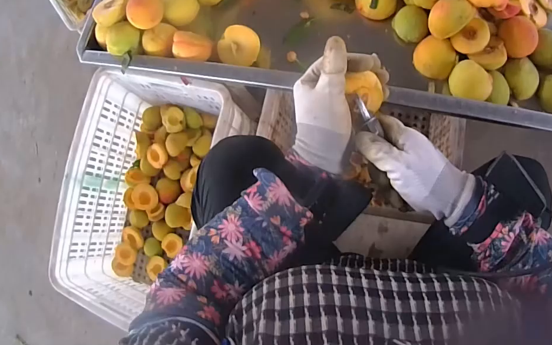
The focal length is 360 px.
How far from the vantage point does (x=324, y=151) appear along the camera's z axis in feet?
1.153

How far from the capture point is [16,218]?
3.426 feet

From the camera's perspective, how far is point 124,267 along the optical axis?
888 millimetres

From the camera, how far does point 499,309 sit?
247 millimetres

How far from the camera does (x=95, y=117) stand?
0.755 metres

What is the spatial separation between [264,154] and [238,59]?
5.52 inches

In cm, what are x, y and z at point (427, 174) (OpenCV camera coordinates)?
(14.0, 0.4, 31.6)

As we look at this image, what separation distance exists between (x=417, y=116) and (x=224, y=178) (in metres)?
0.560

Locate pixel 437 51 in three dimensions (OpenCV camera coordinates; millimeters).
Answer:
(218, -161, 438)

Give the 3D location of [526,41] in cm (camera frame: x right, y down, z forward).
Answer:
(34.5, -17.3, 39.0)

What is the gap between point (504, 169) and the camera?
29.1 centimetres

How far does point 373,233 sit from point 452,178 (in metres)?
0.530

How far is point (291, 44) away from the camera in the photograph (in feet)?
1.706

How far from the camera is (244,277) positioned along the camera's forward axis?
0.356 metres

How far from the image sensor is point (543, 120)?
0.373 m

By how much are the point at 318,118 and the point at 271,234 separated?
0.406 ft
